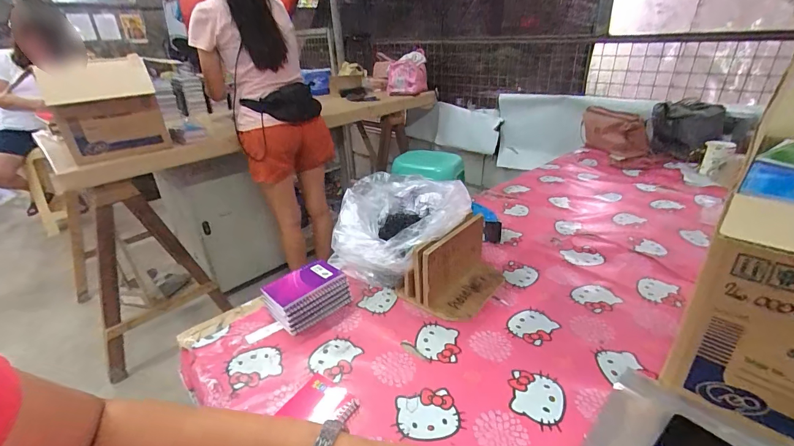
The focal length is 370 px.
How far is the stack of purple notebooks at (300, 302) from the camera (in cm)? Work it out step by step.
Edge pixels: (270, 314), (345, 274)
Real span ≈ 15.8 cm
Apparent span = √((345 - 270)² + (314 - 274)²) = 85 px
Depth = focal length × real span / apparent span = 370 × 15.8 / 85 = 68.8 cm
